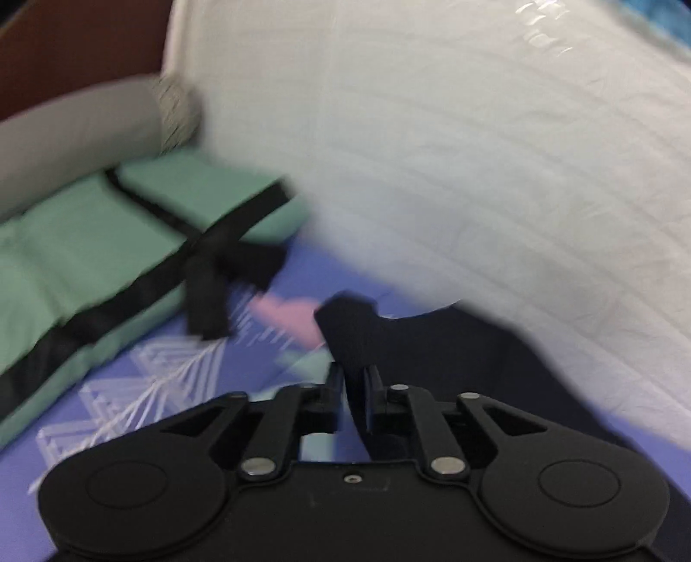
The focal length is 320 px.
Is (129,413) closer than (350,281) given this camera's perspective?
Yes

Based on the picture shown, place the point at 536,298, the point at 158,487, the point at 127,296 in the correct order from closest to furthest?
the point at 158,487 → the point at 127,296 → the point at 536,298

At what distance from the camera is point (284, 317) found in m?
0.282

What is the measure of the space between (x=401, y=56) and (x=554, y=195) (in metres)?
0.203

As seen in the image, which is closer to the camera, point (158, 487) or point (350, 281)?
point (158, 487)

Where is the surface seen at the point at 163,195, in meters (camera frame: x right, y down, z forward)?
(-0.213, -0.115, 0.301)

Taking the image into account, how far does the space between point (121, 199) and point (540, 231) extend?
0.457 m

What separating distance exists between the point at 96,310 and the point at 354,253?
0.305 m

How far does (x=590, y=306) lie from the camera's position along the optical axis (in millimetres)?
267

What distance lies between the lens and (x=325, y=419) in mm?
96

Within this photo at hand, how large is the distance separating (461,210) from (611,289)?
0.589ft

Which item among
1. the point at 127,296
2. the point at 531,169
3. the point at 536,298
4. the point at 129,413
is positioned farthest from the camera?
the point at 536,298

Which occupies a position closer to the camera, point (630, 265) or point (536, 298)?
point (630, 265)

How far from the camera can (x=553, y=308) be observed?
29.4cm

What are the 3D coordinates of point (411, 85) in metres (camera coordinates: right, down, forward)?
(0.058, -0.214, 0.269)

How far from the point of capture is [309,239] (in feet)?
1.448

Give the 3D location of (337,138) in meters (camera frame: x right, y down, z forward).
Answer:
(-0.019, -0.187, 0.344)

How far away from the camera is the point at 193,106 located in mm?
405

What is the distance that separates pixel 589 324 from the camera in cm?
27.5

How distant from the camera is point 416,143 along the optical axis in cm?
29.9

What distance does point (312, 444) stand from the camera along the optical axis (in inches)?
7.68

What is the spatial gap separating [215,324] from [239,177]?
0.618 feet

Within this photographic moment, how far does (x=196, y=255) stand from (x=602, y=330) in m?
0.407
